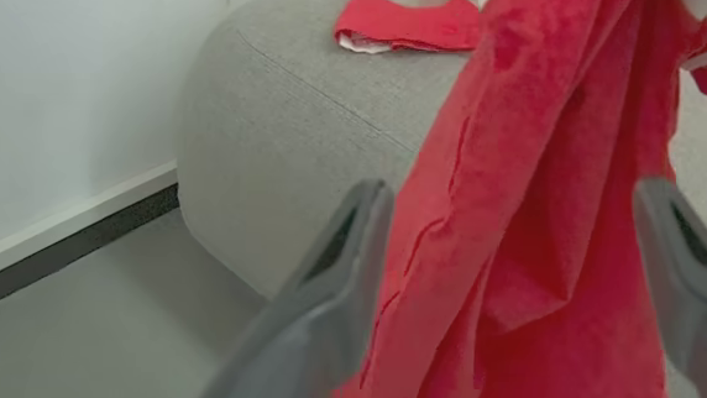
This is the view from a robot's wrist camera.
Operator: Let me know the depth of the point at (46, 32). I need it in cm.
Robot: 56.9 cm
Operator: the point at (584, 125) further from lens than the point at (40, 347)
Robot: no
Operator: Is the point at (511, 155) less than 26 cm out from the lens?
Robot: yes
